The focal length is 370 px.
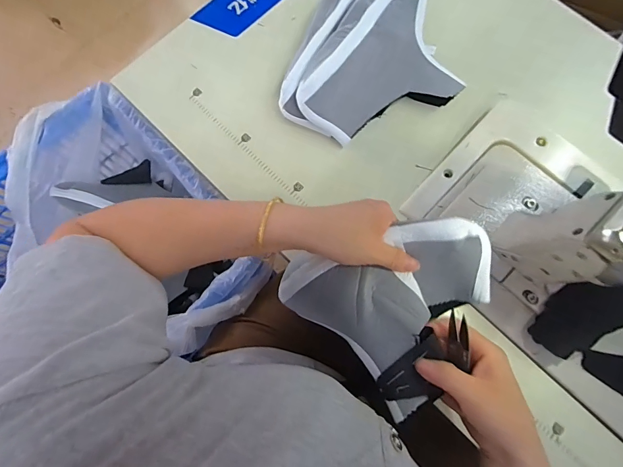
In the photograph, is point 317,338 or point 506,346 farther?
point 317,338

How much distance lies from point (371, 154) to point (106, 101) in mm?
525

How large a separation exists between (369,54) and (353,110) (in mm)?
75

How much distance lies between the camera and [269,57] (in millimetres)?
522

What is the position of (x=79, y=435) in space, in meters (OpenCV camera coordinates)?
(-0.108, 0.094, 0.171)

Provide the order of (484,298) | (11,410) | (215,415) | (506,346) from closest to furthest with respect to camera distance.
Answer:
(11,410)
(215,415)
(484,298)
(506,346)

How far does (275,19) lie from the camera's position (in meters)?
0.540

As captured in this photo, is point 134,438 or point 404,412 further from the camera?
point 404,412

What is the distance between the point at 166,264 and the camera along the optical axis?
346 millimetres

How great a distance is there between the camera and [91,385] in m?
0.192

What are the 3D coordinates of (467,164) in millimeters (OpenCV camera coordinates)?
(195, -86, 460)

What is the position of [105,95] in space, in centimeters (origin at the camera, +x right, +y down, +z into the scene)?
(-38.3, -25.7, 68.7)

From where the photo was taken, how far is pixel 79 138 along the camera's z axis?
2.347 feet

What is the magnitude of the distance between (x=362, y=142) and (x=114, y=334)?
37.2 cm

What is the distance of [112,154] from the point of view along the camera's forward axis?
32.75 inches

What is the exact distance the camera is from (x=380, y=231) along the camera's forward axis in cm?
33.9

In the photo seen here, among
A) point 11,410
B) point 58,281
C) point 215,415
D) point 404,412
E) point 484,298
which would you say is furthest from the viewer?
point 484,298

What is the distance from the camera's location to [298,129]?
49.7cm

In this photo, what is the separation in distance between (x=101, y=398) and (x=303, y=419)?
0.422 feet

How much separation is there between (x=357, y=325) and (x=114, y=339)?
0.211 m

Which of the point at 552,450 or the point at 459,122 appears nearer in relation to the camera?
the point at 552,450

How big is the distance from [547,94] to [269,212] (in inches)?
16.28

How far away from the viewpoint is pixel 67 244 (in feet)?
0.961
